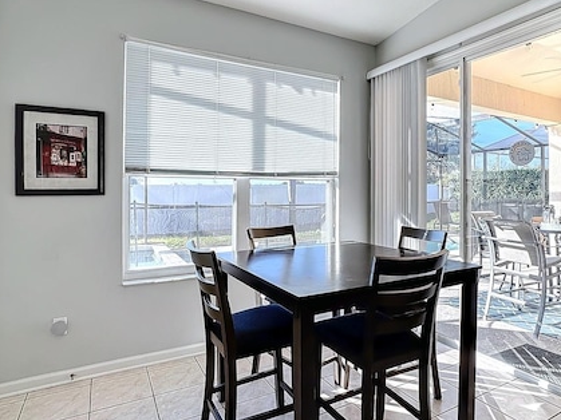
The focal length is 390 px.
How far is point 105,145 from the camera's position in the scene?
2843 mm

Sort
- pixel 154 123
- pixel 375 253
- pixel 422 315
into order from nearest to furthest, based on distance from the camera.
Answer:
pixel 422 315, pixel 375 253, pixel 154 123

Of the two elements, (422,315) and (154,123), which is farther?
(154,123)

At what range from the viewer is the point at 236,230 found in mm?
3385

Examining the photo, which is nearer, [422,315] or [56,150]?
[422,315]

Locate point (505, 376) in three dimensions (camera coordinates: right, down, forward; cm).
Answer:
(158, 116, 266)

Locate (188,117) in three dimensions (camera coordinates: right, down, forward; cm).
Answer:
(-72, -75, 311)

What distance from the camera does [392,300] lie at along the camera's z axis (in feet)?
5.25

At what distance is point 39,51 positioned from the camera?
263 cm

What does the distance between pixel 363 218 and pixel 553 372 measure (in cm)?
200

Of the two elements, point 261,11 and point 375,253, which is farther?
point 261,11

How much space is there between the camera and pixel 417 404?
239cm

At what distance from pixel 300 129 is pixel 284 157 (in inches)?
12.7

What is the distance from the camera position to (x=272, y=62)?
340 cm

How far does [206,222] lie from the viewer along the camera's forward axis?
330 cm

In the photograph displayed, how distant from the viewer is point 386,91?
3670mm

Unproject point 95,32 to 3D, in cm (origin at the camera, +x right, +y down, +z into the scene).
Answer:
(-129, -126, 278)

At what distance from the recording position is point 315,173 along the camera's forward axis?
12.1ft

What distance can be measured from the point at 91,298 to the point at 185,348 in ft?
2.62

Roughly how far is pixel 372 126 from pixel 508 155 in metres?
1.42

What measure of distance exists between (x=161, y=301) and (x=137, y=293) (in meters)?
0.19

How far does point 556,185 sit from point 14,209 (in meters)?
3.53

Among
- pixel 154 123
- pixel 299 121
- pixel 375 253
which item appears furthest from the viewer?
pixel 299 121
